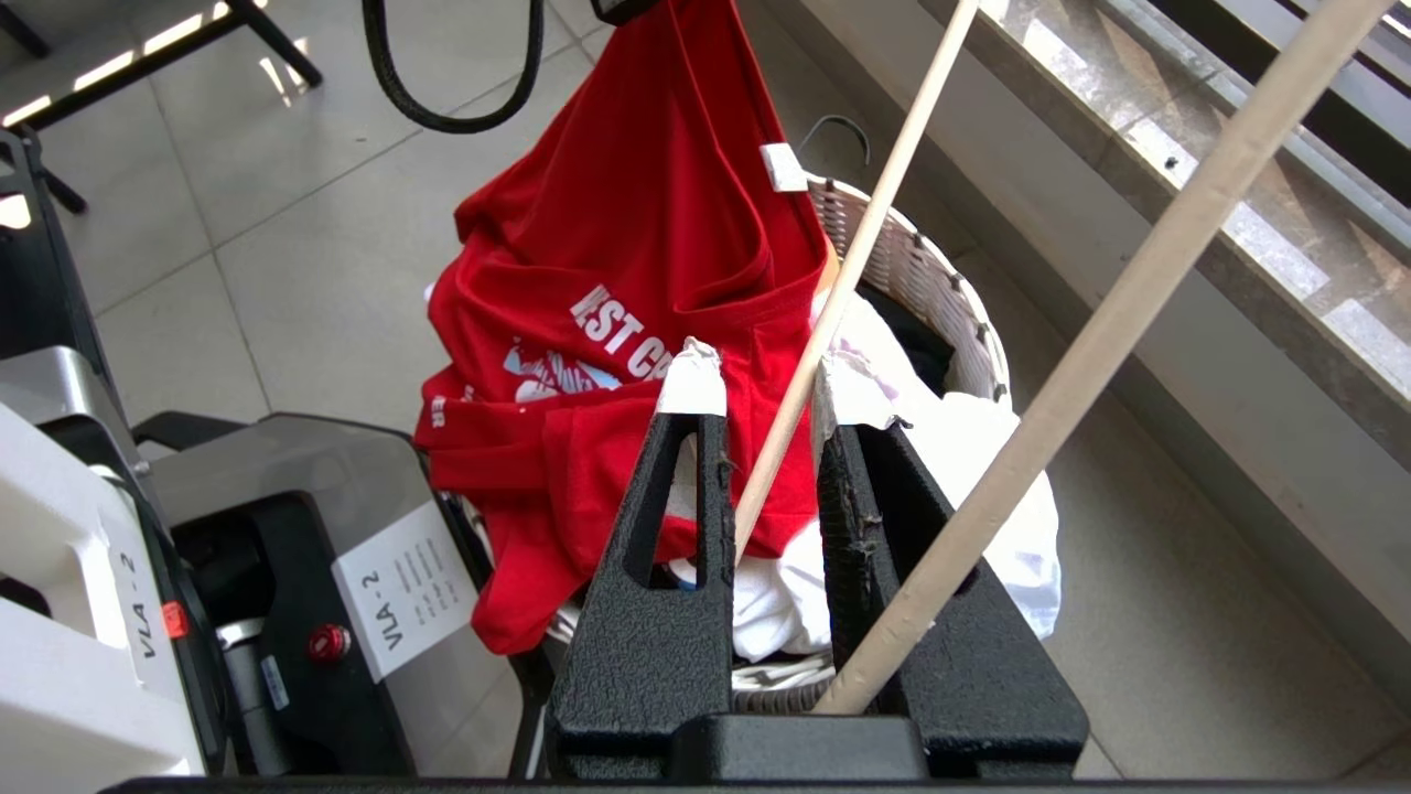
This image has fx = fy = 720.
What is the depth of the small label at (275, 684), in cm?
55.3
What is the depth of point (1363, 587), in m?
0.60
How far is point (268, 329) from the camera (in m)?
0.98
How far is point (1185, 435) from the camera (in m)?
0.70
